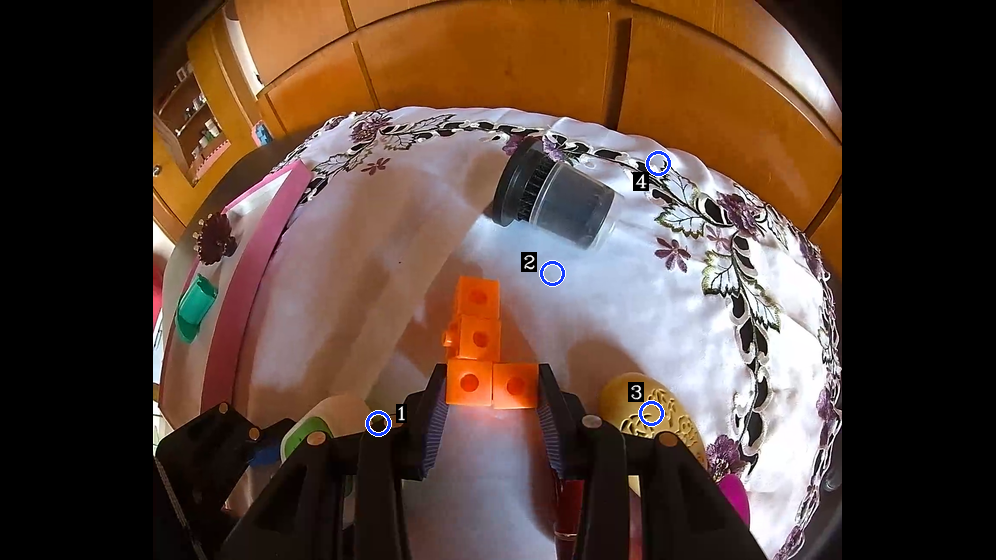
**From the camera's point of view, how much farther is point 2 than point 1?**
3.0 inches

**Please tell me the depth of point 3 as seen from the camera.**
3.5 inches

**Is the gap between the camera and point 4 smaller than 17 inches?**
yes

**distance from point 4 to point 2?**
6.8 inches

